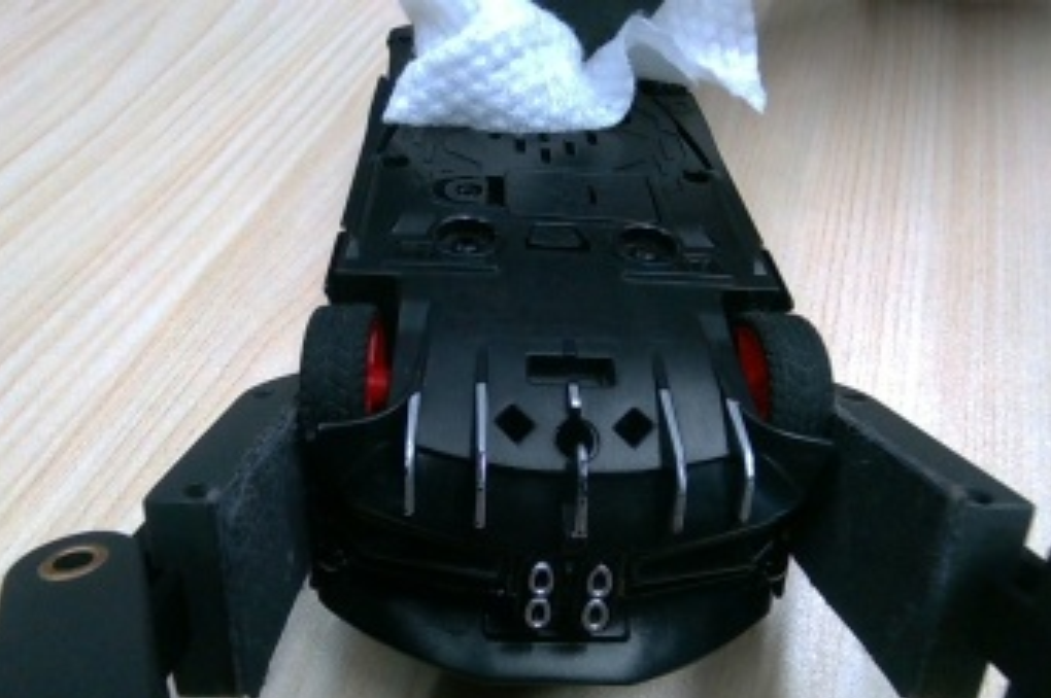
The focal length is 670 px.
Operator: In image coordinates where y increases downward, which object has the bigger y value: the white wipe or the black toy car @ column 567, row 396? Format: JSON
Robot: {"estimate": "the black toy car"}
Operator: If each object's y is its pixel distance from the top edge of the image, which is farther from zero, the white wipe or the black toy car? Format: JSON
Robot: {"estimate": "the black toy car"}
